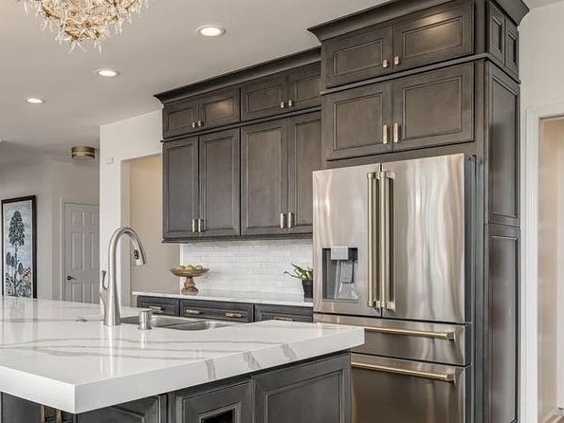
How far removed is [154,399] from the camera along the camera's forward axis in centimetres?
145

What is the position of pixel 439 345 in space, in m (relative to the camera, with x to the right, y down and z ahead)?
(0.82, 0.71, 3.17)

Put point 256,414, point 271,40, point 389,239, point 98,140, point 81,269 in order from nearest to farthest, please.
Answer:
1. point 256,414
2. point 389,239
3. point 271,40
4. point 98,140
5. point 81,269

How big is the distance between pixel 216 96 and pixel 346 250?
80.3 inches

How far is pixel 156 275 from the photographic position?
710cm

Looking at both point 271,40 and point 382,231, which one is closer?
point 382,231

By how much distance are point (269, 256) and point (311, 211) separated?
87cm

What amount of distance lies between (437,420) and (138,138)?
400cm

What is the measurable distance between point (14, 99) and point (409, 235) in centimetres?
382

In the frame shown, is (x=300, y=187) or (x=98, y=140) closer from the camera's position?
(x=300, y=187)

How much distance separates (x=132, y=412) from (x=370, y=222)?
209cm

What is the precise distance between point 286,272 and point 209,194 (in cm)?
91

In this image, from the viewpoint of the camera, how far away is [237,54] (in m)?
4.29

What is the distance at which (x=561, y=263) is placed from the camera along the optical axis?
4.40m

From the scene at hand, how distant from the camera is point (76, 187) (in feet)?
28.3

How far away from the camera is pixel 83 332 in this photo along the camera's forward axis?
1991 mm

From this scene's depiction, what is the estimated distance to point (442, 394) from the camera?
3158 mm

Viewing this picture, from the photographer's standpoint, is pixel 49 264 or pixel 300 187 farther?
pixel 49 264

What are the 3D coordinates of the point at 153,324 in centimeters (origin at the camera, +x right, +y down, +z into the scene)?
(-51, 45, 230)

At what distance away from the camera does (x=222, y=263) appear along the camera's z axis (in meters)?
5.36

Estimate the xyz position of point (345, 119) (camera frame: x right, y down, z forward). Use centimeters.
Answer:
(37, -54, 366)

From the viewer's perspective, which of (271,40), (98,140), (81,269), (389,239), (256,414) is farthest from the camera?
(81,269)

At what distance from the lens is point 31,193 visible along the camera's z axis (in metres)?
8.58
